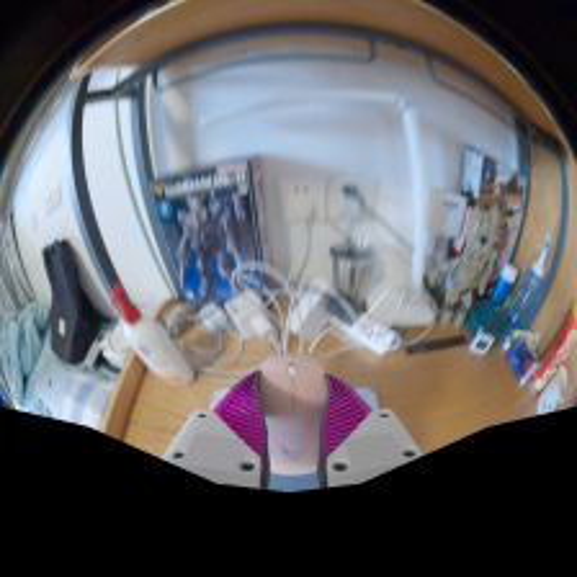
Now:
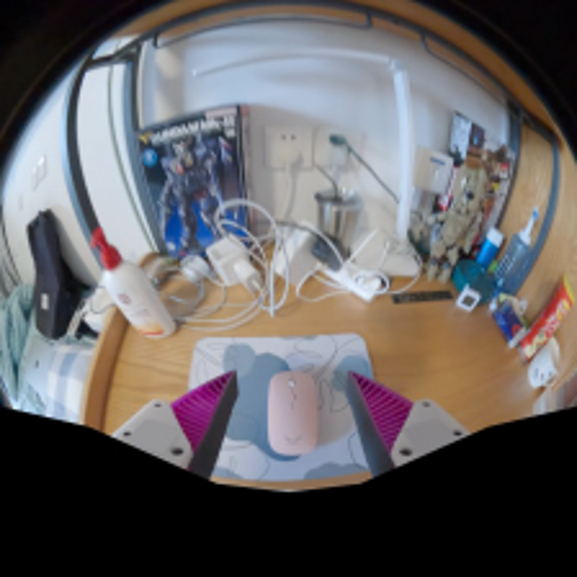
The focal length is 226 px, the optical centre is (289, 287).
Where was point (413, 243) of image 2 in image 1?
[428, 289]
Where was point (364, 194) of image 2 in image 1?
[379, 245]
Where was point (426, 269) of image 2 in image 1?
[441, 315]
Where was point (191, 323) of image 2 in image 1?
[209, 373]
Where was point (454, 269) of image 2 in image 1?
[469, 312]
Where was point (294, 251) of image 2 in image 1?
[309, 309]
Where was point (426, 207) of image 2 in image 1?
[441, 251]
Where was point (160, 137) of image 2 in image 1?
[175, 190]
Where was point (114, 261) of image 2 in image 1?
[134, 317]
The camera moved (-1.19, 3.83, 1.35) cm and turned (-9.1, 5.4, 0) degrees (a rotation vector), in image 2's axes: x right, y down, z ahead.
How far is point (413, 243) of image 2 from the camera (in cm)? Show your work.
Match in image 1: (428, 289)
Lens distortion: too large to triangulate
Depth by eye ≈ 51.4 cm
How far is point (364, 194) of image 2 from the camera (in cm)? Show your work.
Match in image 1: (379, 245)
Lens distortion: too large to triangulate
Depth by eye ≈ 49.0 cm
